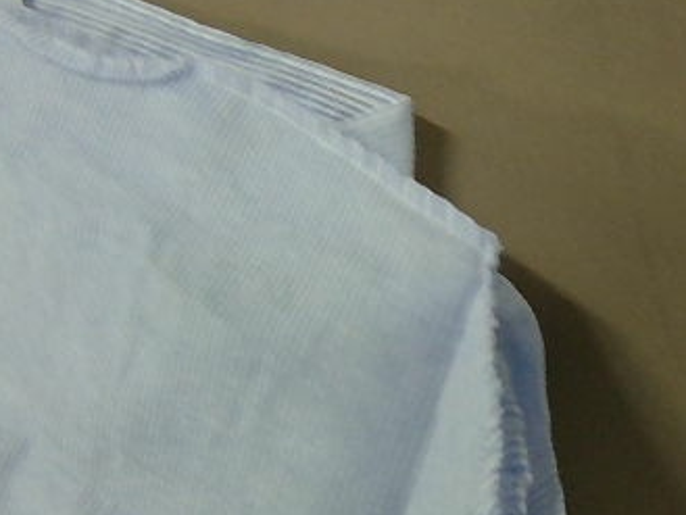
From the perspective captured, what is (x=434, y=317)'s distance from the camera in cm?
27.1

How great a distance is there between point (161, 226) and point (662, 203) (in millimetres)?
157

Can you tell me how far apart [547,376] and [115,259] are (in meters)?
0.147

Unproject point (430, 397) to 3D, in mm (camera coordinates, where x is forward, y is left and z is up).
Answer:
(271, -25, -40)

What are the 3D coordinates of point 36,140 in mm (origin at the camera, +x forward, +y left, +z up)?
(338, 102, 39)

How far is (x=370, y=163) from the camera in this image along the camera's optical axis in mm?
285

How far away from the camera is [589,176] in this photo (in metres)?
0.261

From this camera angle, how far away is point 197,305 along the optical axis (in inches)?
12.23

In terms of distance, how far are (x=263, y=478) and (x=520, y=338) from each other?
0.096 m

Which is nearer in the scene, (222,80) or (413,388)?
(413,388)

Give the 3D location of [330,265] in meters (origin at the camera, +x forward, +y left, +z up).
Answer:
(0.291, 0.004, -0.003)

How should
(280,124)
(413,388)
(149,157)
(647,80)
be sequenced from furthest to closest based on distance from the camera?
(149,157) > (280,124) > (413,388) > (647,80)

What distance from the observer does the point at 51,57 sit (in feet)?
1.089

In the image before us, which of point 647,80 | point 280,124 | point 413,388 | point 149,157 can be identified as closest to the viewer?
point 647,80

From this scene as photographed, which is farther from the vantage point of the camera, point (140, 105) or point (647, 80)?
point (140, 105)

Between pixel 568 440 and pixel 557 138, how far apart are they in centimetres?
8.5

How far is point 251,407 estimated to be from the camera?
0.992ft

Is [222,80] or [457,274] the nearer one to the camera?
[457,274]

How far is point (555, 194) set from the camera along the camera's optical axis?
0.265 meters

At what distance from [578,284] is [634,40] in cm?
6.8

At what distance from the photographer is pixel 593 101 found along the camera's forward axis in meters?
0.260

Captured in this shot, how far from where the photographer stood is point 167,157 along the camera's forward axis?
0.315m

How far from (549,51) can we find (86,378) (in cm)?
18.5
